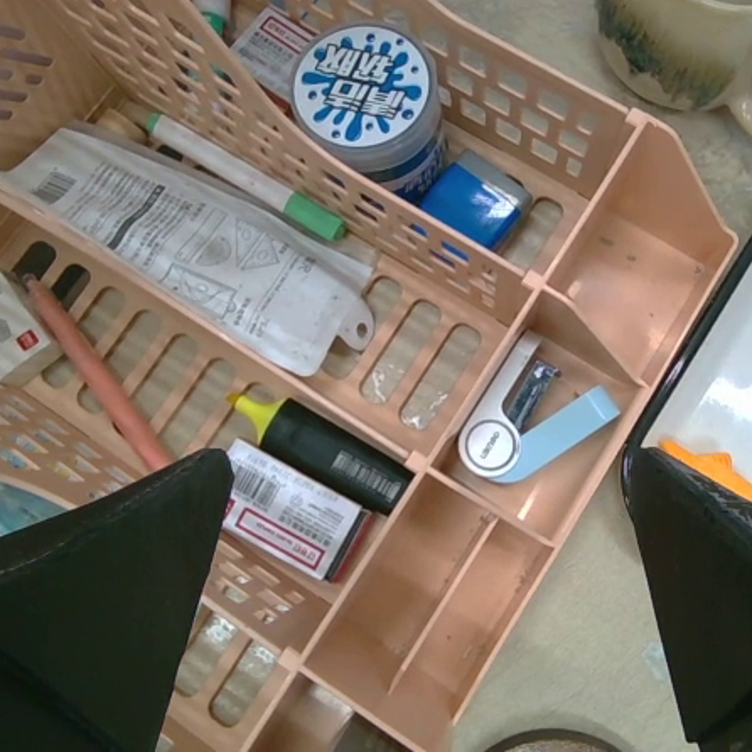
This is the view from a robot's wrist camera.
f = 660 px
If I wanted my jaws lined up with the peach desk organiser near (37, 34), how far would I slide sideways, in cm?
Left: 18.3 cm
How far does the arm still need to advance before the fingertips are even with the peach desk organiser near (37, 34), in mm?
Roughly 224 mm
